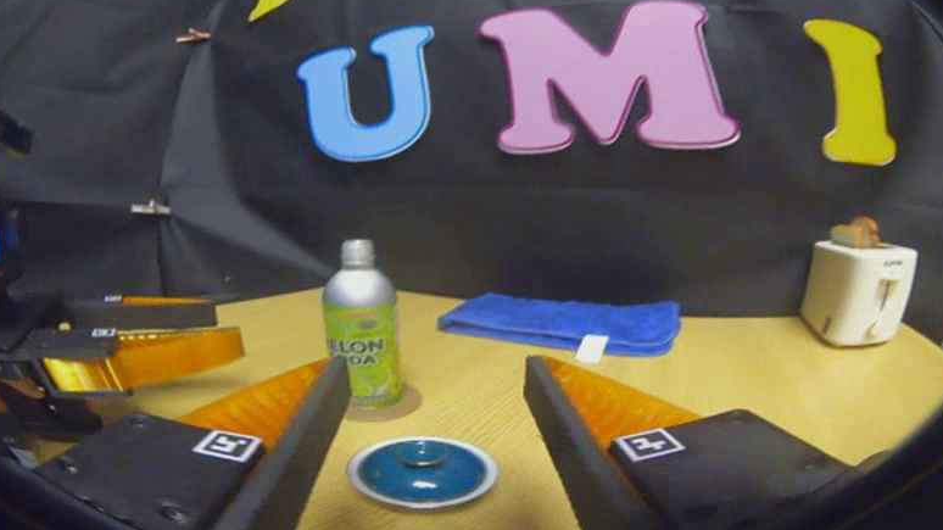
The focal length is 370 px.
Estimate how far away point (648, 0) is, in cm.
34.0
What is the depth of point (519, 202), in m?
0.597
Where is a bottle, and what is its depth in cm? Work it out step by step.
Position in the image: (362, 327)
Opposite edges: (325, 327), (396, 321)
Size in the image = √((396 − 325)² + (327 − 321)²) = 71 px
Actual size ≈ 6.1 cm
Depth = focal length × actual size ÷ size in the image = 370 × 6.1 ÷ 71 = 31.8 cm
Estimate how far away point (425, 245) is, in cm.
74.0
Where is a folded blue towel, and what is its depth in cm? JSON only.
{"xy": [562, 323], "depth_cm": 50.8}
